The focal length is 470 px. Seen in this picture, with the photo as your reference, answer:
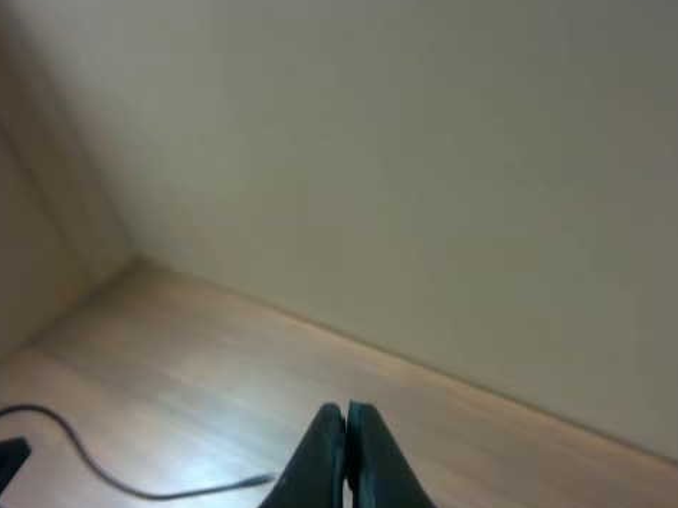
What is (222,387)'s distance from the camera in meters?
0.764

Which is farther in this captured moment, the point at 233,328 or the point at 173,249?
the point at 173,249

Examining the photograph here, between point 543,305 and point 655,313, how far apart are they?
4.51 inches

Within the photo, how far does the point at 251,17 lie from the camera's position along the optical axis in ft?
1.729

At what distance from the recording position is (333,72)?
1.683ft

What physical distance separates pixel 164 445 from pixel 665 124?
732mm

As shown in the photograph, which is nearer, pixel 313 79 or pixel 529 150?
pixel 529 150

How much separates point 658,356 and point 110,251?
3.241ft

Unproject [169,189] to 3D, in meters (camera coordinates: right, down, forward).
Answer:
(-0.303, -0.116, 0.838)

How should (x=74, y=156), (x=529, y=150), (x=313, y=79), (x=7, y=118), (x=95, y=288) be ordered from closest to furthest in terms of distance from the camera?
(x=529, y=150) < (x=313, y=79) < (x=7, y=118) < (x=74, y=156) < (x=95, y=288)

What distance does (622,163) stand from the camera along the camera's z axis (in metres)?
0.411

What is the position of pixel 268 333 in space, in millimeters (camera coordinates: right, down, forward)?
(-126, 142, 844)

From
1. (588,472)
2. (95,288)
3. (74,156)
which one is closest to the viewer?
(588,472)

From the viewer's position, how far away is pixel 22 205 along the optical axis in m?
0.829

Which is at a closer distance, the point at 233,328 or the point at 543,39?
the point at 543,39

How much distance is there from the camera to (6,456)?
1.107ft

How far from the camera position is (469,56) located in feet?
1.402

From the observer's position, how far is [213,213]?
0.810 metres

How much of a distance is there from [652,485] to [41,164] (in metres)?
1.062

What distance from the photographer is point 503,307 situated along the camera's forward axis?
58.8 centimetres

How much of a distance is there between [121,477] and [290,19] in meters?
0.645

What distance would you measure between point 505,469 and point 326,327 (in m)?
0.367

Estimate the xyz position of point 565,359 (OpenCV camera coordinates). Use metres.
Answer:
(0.288, 0.134, 0.585)
